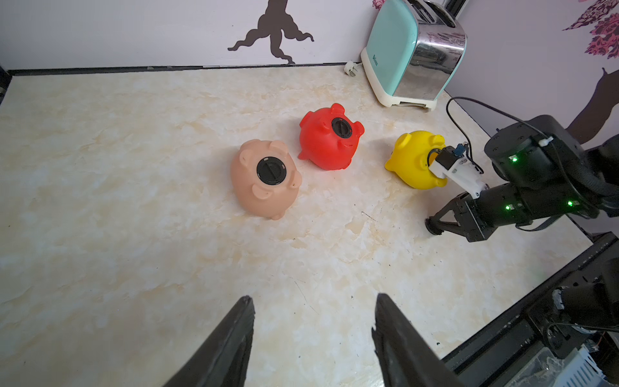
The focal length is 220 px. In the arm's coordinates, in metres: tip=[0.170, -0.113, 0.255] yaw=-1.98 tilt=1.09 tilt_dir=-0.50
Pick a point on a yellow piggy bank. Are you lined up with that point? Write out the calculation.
Yellow piggy bank: at (407, 163)
Spot straight below the gripper: (281, 336)
Gap right in the image ≈ 0.233 m
Gap up in the image ≈ 0.280 m
Image right, in the arm's axes = (cos(yaw), sin(yaw)) = (cos(-1.98), sin(-1.98)) = (-0.398, -0.917)
Image up, in the arm's axes = (-sin(yaw), cos(yaw)) = (0.917, -0.398)
Move = gap right · image right + gap up · image up = 0.233 · (-0.398, -0.917) + 0.280 · (0.917, -0.398) = (0.164, -0.325) m
Target = tip + move = (0.170, -0.113) + (0.164, -0.325) = (0.334, -0.438) m
Distance to move = √(0.164² + (-0.325)²) = 0.364 m
Lined up (within 0.02 m)? 0.364 ≥ 0.02, so no
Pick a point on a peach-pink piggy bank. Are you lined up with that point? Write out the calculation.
Peach-pink piggy bank: at (265, 175)
Spot straight below the gripper: (281, 336)
Gap right in the image ≈ -0.043 m
Gap up in the image ≈ 0.180 m
Image right, in the arm's axes = (cos(yaw), sin(yaw)) = (cos(-1.98), sin(-1.98)) = (-0.398, -0.917)
Image up, in the arm's axes = (-sin(yaw), cos(yaw)) = (0.917, -0.398)
Move = gap right · image right + gap up · image up = -0.043 · (-0.398, -0.917) + 0.180 · (0.917, -0.398) = (0.182, -0.032) m
Target = tip + move = (0.170, -0.113) + (0.182, -0.032) = (0.352, -0.145) m
Distance to move = √(0.182² + (-0.032)²) = 0.185 m
Lined up (within 0.02 m)? 0.185 ≥ 0.02, so no
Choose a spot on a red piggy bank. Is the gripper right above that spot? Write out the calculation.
Red piggy bank: at (329, 136)
Spot straight below the gripper: (281, 336)
Gap right in the image ≈ 0.058 m
Gap up in the image ≈ 0.274 m
Image right, in the arm's axes = (cos(yaw), sin(yaw)) = (cos(-1.98), sin(-1.98)) = (-0.398, -0.917)
Image up, in the arm's axes = (-sin(yaw), cos(yaw)) = (0.917, -0.398)
Move = gap right · image right + gap up · image up = 0.058 · (-0.398, -0.917) + 0.274 · (0.917, -0.398) = (0.228, -0.162) m
Target = tip + move = (0.170, -0.113) + (0.228, -0.162) = (0.398, -0.275) m
Distance to move = √(0.228² + (-0.162)²) = 0.280 m
Lined up (within 0.02 m)? 0.280 ≥ 0.02, so no
